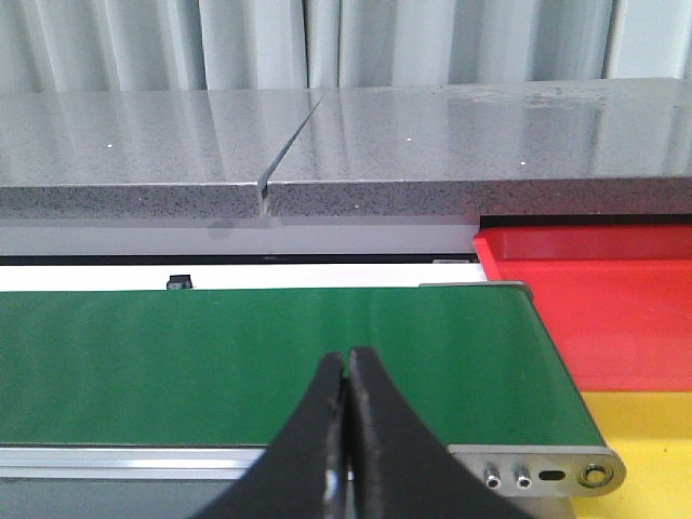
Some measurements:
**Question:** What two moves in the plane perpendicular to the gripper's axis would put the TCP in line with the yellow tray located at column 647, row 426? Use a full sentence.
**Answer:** The in-plane displacement from the gripper axis to the yellow tray located at column 647, row 426 amounts to 184 mm right and 150 mm down.

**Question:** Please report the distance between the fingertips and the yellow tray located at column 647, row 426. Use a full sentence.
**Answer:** The distance separating the yellow tray located at column 647, row 426 from the fingertips is 296 mm.

